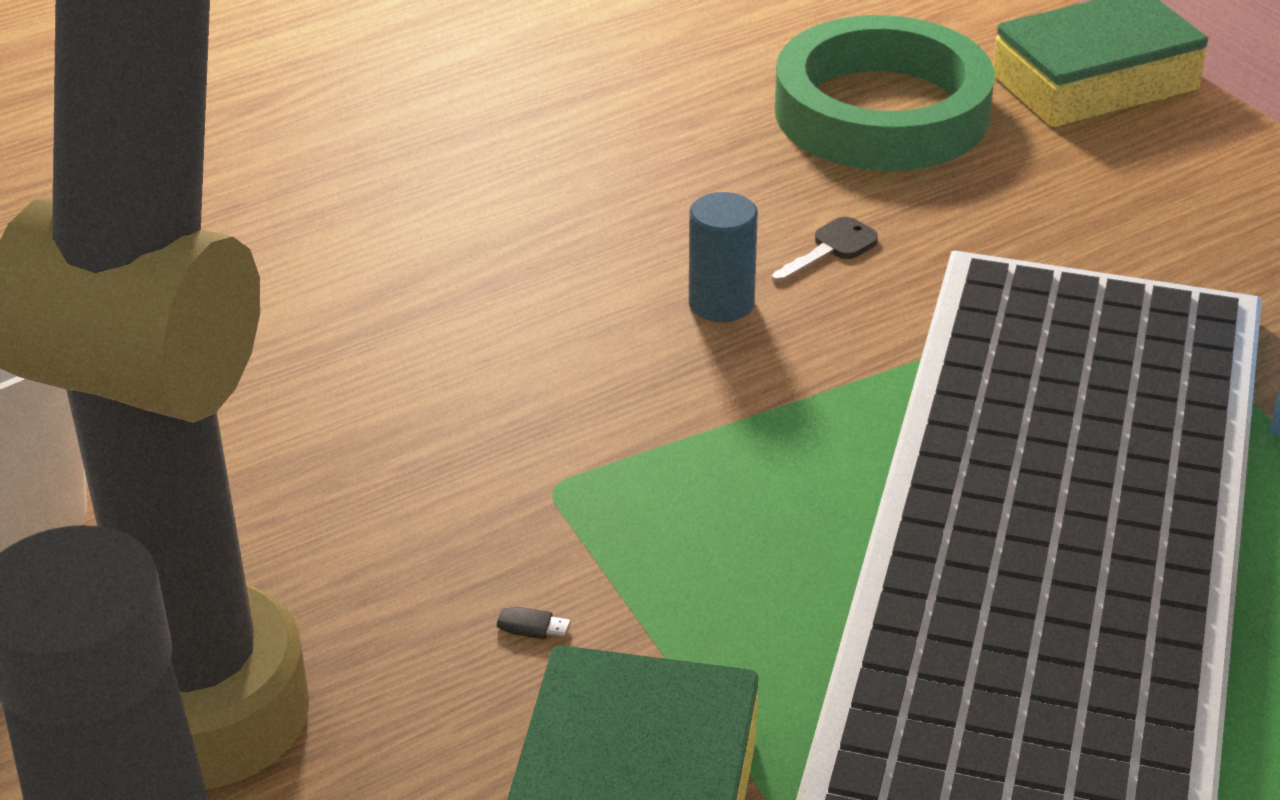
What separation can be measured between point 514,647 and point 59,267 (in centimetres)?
23.3

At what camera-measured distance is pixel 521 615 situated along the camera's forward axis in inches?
30.00

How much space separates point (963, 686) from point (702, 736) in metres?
0.10

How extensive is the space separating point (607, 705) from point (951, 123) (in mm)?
401

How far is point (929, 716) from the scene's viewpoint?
70.8cm

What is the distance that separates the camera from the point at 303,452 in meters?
0.84

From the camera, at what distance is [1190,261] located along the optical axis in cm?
93.5

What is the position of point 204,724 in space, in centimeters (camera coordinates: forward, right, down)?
(68.6, -13.9, 10.4)

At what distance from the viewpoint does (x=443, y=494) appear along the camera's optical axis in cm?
82.0

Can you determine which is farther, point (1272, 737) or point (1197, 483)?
point (1197, 483)

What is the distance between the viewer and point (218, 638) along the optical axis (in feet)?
2.25

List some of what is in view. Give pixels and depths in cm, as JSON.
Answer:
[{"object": "key", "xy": [834, 242], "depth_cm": 94.2}, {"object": "cylinder", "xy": [722, 256], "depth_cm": 88.0}]

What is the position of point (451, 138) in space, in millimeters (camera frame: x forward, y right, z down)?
(1016, -89, -124)

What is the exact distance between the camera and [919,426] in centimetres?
82.8

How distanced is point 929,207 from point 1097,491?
216 millimetres

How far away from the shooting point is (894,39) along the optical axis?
1.05 m

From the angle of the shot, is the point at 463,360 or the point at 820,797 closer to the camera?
the point at 820,797

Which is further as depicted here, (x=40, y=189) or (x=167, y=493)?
(x=40, y=189)
